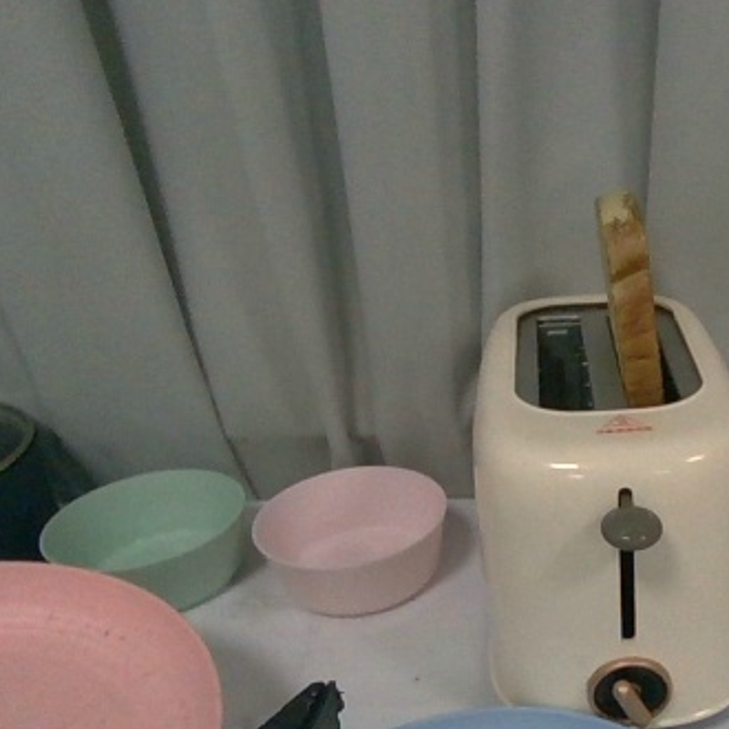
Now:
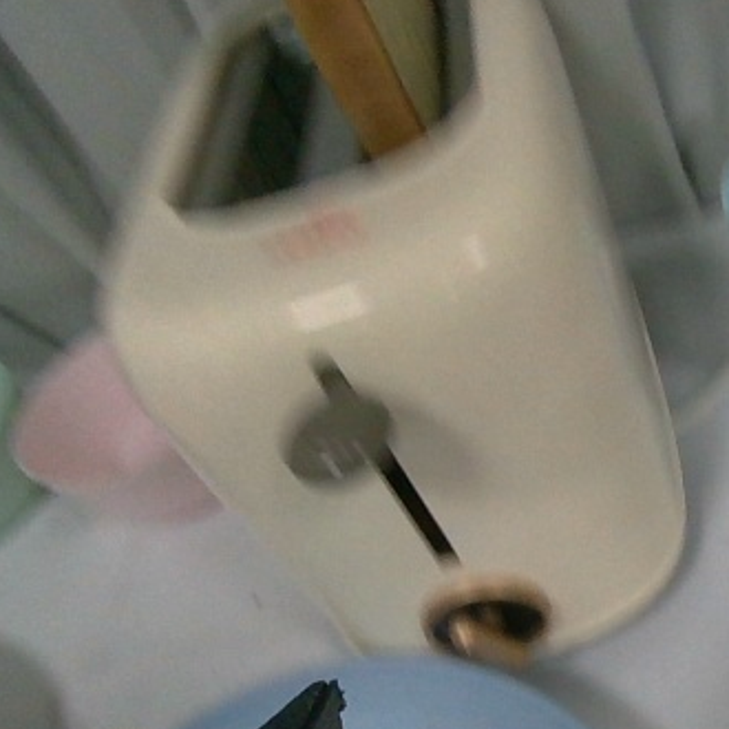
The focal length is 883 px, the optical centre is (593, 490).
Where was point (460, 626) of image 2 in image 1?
[621, 683]
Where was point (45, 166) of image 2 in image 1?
[339, 360]
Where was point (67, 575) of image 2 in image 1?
[257, 638]
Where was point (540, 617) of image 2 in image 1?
[664, 697]
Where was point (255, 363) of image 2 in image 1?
[585, 482]
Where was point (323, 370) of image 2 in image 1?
[623, 496]
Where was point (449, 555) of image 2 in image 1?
[630, 633]
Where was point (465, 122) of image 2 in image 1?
[698, 393]
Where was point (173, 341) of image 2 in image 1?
[538, 462]
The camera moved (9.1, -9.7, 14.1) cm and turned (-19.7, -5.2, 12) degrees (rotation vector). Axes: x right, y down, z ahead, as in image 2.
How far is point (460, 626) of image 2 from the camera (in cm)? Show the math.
Same point in image 1: (621, 683)
Lens distortion: small
Corrected for the turn = (621, 683) rotated by (19.7, 5.2, -12) degrees = (709, 360)
Disparity in y = 360 - 626 = -266 px
Pixels from centre = 360 - 490 = -130 px
Depth = (focal length * move down - pixels from centre * move ahead) / disparity = (883 * (-9.7) - (-130) * 14.1) / (-266) = (-8565.1 - (-1833)) / (-266) = -6732.1 / (-266) = 25.3 cm
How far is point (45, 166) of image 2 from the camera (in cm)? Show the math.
Same point in image 1: (339, 360)
Lens distortion: too large to triangulate
Depth ~ 37.6 cm
